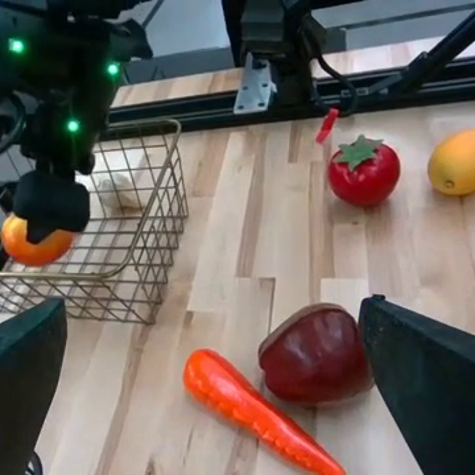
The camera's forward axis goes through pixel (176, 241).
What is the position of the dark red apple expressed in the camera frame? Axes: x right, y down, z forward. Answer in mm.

99, 81, 303

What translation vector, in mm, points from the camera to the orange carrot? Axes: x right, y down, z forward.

64, 125, 328

